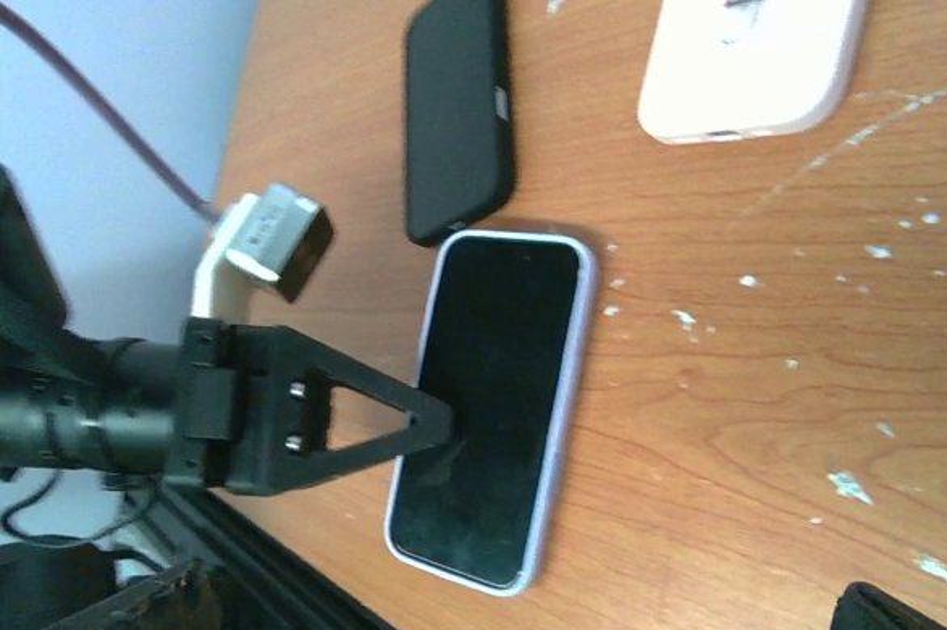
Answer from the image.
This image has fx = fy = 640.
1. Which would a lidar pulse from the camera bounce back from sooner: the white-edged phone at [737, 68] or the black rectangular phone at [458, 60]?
the white-edged phone
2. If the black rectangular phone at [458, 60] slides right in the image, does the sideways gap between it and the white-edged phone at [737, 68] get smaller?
yes
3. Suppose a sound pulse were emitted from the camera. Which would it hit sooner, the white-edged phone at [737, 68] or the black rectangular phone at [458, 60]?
the white-edged phone
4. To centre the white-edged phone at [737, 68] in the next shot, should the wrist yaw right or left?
right
